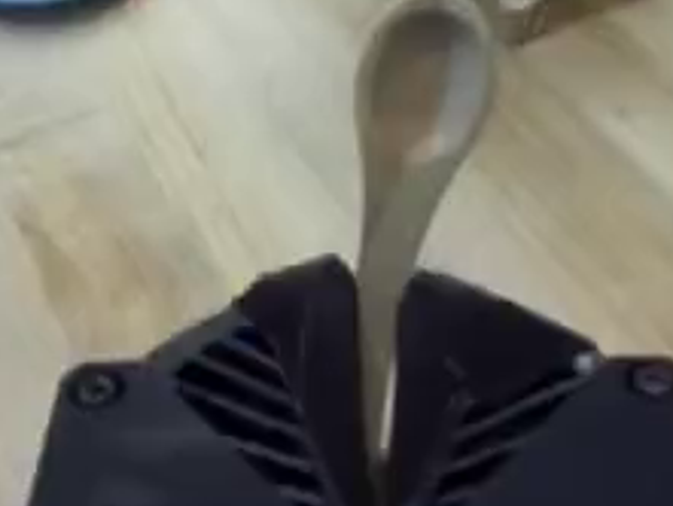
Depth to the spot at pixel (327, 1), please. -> ~42.4 cm
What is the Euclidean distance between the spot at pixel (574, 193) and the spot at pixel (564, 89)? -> ~5.1 cm
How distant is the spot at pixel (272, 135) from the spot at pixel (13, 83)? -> ~10.0 cm
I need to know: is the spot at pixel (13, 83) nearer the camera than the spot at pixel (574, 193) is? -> No
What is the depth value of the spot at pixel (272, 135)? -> ~37.2 cm
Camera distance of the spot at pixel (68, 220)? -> ~35.0 cm
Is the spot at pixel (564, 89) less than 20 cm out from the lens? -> No
